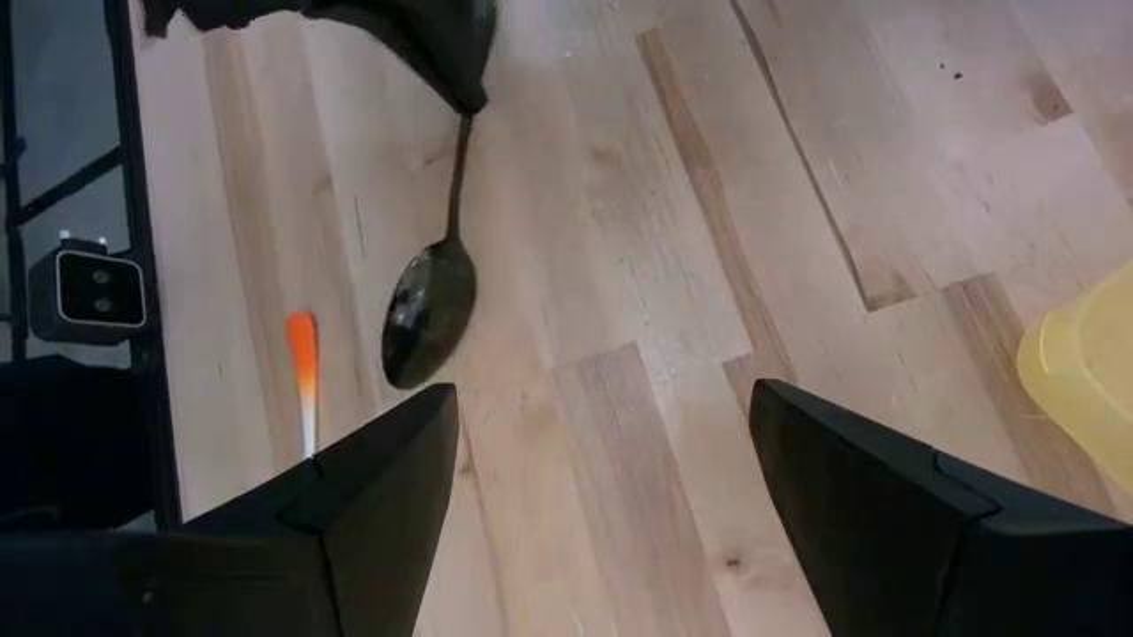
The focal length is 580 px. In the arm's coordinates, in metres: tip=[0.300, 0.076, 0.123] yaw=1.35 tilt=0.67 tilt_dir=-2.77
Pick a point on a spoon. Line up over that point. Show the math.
Spoon: at (434, 292)
Going straight down, the gripper lands at: (725, 416)
Offset right in the image ≈ -0.122 m
Offset up in the image ≈ 0.055 m
Image right, in the arm's axes = (cos(yaw), sin(yaw)) = (cos(1.35), sin(1.35)) = (0.219, 0.976)
Image up, in the arm's axes = (-sin(yaw), cos(yaw)) = (-0.976, 0.219)
Move = offset right · image right + offset up · image up = -0.122 · (0.219, 0.976) + 0.055 · (-0.976, 0.219) = (-0.080, -0.107) m
Goal = tip + move = (0.300, 0.076) + (-0.080, -0.107) = (0.220, -0.031) m
Distance to move = √((-0.080)² + (-0.107)²) = 0.134 m
Lined up before moving (within 0.02 m)? 0.134 ≥ 0.02, so no
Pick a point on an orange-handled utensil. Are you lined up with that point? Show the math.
Orange-handled utensil: at (301, 321)
Going straight down, the gripper lands at: (725, 416)
Offset right in the image ≈ -0.215 m
Offset up in the image ≈ 0.049 m
Image right, in the arm's axes = (cos(yaw), sin(yaw)) = (cos(1.35), sin(1.35)) = (0.219, 0.976)
Image up, in the arm's axes = (-sin(yaw), cos(yaw)) = (-0.976, 0.219)
Move = offset right · image right + offset up · image up = -0.215 · (0.219, 0.976) + 0.049 · (-0.976, 0.219) = (-0.095, -0.199) m
Goal = tip + move = (0.300, 0.076) + (-0.095, -0.199) = (0.205, -0.123) m
Distance to move = √((-0.095)² + (-0.199)²) = 0.221 m
Lined up (within 0.02 m)? 0.221 ≥ 0.02, so no
